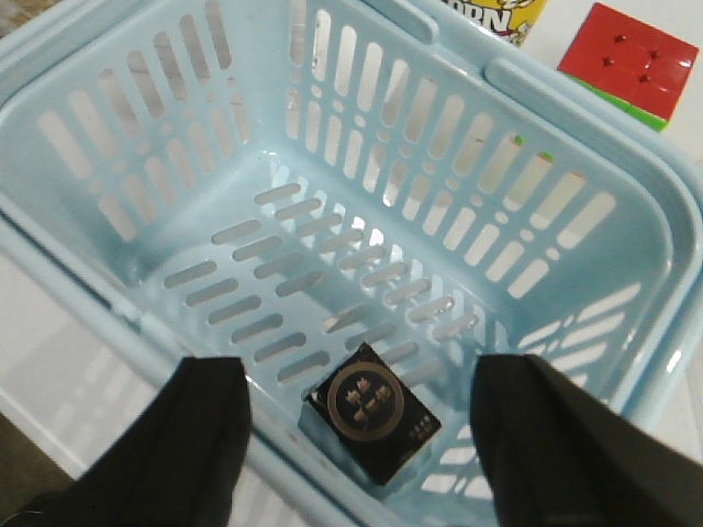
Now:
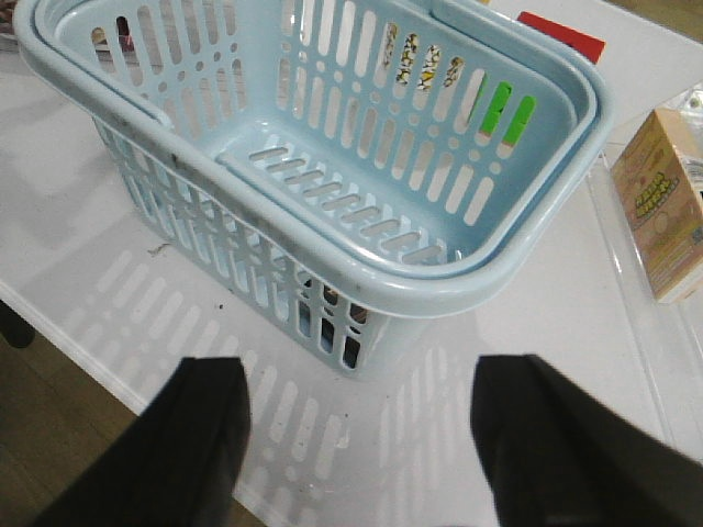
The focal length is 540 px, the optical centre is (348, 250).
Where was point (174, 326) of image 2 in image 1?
hidden
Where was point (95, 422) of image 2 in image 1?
hidden
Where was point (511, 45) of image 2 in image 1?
[590, 133]
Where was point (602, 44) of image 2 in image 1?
[690, 50]
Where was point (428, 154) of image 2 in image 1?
[469, 216]
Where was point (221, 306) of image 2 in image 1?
hidden
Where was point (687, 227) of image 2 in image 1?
out of view
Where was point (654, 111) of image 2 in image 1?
out of view
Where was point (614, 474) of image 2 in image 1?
on the gripper
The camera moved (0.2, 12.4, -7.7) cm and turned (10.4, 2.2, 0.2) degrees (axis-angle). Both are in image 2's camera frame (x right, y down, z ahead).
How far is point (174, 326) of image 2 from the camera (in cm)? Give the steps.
Same point in image 1: hidden, so can't triangulate
Estimated depth ~ 40.4 cm
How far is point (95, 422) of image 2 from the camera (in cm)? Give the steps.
Same point in image 1: hidden, so can't triangulate
Estimated depth ~ 111.0 cm
